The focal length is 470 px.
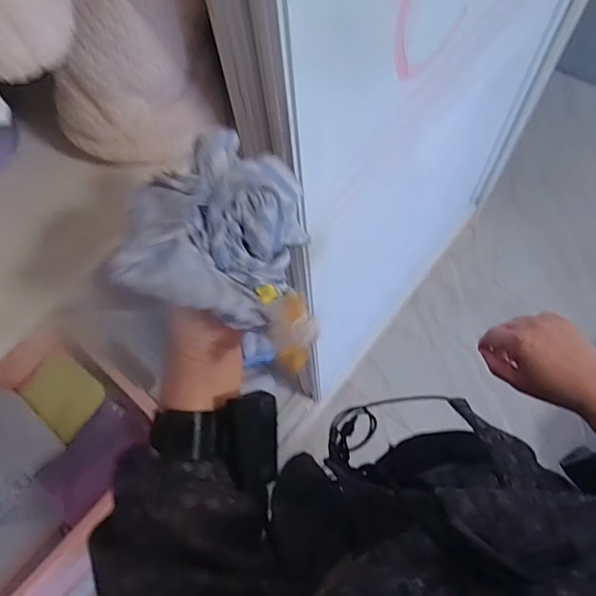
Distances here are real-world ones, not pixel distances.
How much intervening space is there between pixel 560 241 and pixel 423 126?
0.752 metres

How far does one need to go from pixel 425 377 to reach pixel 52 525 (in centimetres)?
105.3

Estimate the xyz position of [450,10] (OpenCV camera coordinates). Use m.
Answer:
(0.174, -0.328, 0.542)

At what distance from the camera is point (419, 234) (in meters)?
1.414

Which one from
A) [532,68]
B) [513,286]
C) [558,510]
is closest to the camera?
[558,510]

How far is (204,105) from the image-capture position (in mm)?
432

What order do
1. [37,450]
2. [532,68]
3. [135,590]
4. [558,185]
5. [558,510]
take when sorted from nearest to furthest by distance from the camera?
[558,510] → [135,590] → [37,450] → [532,68] → [558,185]

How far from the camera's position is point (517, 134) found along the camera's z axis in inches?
50.20

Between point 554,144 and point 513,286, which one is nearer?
point 513,286

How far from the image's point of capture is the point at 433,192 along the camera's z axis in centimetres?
135.5

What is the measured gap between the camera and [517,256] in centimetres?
154.3

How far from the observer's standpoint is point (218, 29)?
0.353 meters

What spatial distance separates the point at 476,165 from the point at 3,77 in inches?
50.06

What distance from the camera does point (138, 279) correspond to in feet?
0.927

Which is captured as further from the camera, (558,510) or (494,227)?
(494,227)

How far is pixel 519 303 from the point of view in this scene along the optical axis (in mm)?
1501

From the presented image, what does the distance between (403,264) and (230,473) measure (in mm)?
1201

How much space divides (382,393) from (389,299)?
0.291m

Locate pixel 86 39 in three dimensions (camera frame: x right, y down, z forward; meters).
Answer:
(-0.158, -0.194, 0.366)

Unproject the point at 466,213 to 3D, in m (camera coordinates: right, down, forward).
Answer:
(0.531, -0.267, 1.476)

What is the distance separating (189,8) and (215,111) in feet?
0.281

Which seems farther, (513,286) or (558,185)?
(558,185)

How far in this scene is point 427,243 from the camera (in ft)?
4.750
